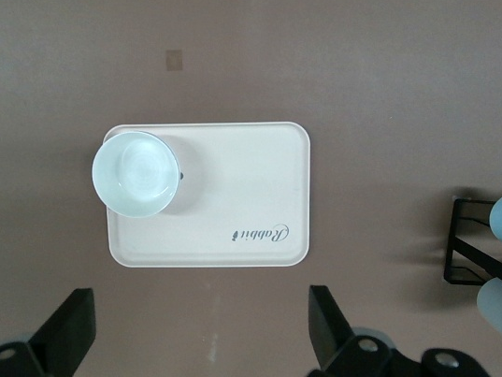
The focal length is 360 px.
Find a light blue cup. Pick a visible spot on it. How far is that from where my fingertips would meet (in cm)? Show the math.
Where the fingertips would meet: at (203, 293), depth ≈ 16.4 cm
Light blue cup: at (135, 164), depth ≈ 53.0 cm
Ahead = object depth - fingertip depth = 53.0 - 16.4 = 36.6 cm
Right of the fingertips ≈ -12.3 cm
Down from the fingertips ≈ -5.1 cm
Total distance = sqrt(ahead^2 + right^2 + down^2) = sqrt(36.6^2 + (-12.3)^2 + (-5.1)^2) = 38.9 cm
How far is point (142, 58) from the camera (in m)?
0.528
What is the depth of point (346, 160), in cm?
53.8
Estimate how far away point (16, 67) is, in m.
0.535
